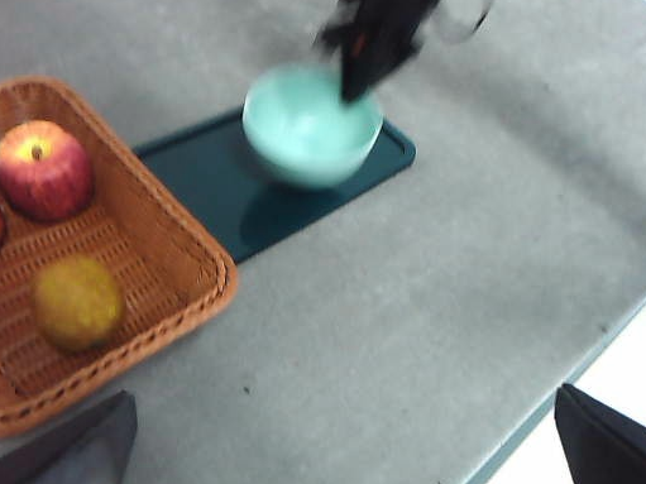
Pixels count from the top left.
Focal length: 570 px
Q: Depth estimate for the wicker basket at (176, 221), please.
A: 43.9 centimetres or so.
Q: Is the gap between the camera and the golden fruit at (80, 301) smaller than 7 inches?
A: nope
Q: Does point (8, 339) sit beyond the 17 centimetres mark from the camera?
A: yep
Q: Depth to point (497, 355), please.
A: Roughly 47.4 centimetres from the viewpoint.
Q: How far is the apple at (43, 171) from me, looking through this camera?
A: Approximately 44.1 centimetres.
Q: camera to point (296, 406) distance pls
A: 42.5 centimetres or so.
